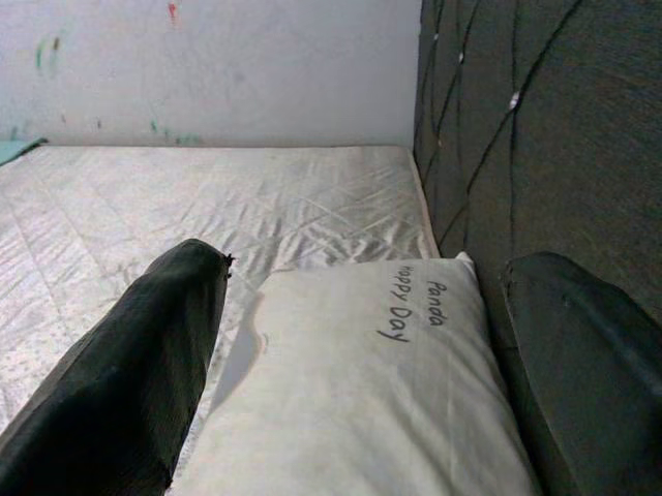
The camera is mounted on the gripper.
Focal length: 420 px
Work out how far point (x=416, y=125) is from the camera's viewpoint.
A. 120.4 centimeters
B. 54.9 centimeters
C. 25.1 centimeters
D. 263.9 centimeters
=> A
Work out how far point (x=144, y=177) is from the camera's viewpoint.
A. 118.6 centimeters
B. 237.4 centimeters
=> A
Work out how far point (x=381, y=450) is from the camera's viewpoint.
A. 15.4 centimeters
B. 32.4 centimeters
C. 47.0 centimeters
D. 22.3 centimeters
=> B
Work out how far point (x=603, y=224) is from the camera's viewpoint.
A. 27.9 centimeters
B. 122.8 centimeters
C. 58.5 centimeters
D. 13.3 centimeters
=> A
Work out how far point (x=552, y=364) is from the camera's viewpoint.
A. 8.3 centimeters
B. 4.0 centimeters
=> A
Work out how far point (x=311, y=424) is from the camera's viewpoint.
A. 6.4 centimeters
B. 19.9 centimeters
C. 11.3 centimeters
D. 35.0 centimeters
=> D
